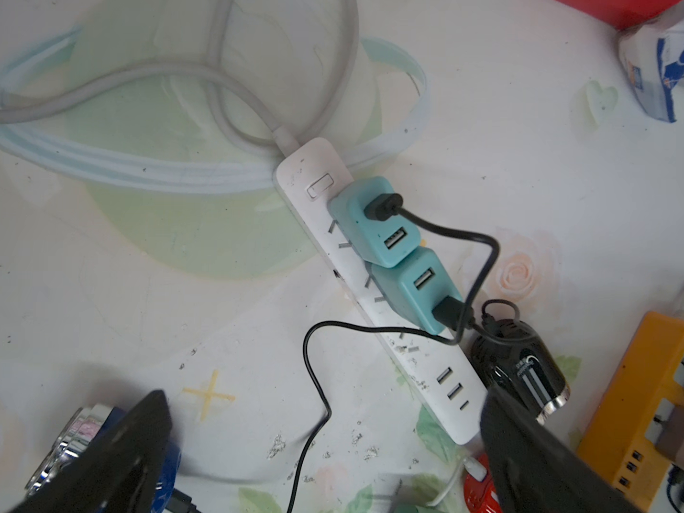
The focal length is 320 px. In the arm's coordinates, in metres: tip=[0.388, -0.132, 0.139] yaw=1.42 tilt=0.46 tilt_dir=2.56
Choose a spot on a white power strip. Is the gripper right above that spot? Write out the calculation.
White power strip: pixel (312, 173)
Going straight down, the gripper lands at: (292, 295)
Error right in the picture ~ 0.011 m
Error up in the picture ~ 0.075 m
Picture right, in the arm's axes = (cos(yaw), sin(yaw)) = (cos(1.42), sin(1.42)) = (0.150, 0.989)
Picture up, in the arm's axes = (-sin(yaw), cos(yaw)) = (-0.989, 0.150)
Move = error right * picture right + error up * picture up = 0.011 * (0.150, 0.989) + 0.075 * (-0.989, 0.150) = (-0.073, 0.022) m
Target = tip + move = (0.388, -0.132) + (-0.073, 0.022) = (0.315, -0.110) m
Length of the move = sqrt((-0.073)**2 + 0.022**2) = 0.076 m
Lined up (within 0.02 m)? 0.076 >= 0.02, so no
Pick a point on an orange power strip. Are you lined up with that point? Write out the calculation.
Orange power strip: pixel (618, 450)
Going straight down, the gripper lands at: (292, 295)
Error right in the picture ~ 0.261 m
Error up in the picture ~ -0.130 m
Picture right, in the arm's axes = (cos(yaw), sin(yaw)) = (cos(1.42), sin(1.42)) = (0.150, 0.989)
Picture up, in the arm's axes = (-sin(yaw), cos(yaw)) = (-0.989, 0.150)
Move = error right * picture right + error up * picture up = 0.261 * (0.150, 0.989) + (-0.130) * (-0.989, 0.150) = (0.168, 0.239) m
Target = tip + move = (0.388, -0.132) + (0.168, 0.239) = (0.556, 0.107) m
Length of the move = sqrt(0.168**2 + 0.239**2) = 0.292 m
Lined up (within 0.02 m)? 0.292 >= 0.02, so no
